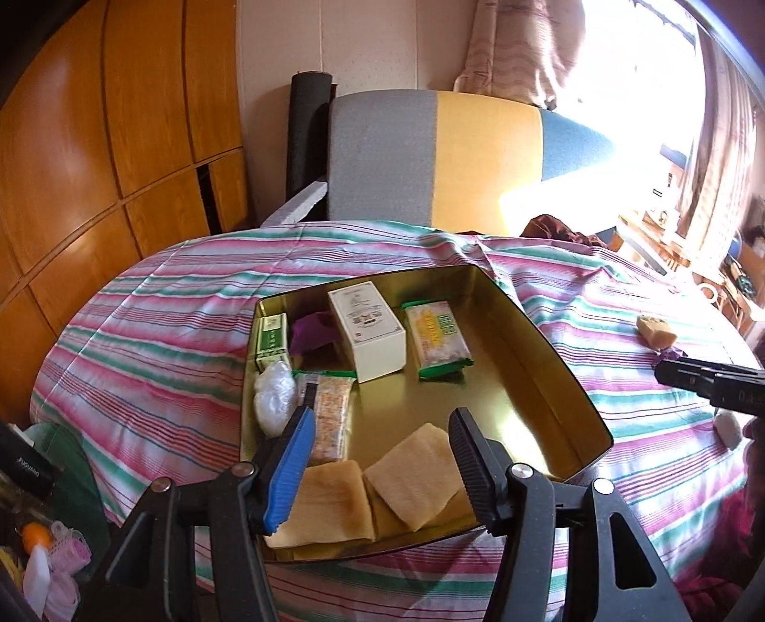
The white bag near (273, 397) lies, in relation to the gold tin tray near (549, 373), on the left side of it in the image.
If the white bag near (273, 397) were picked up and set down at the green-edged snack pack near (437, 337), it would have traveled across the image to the right.
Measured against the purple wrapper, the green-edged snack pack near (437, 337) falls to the right in the image.
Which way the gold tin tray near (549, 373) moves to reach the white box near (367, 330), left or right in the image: left.
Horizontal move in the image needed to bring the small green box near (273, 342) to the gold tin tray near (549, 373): right.
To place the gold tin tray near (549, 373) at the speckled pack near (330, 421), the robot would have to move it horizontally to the left in the image.
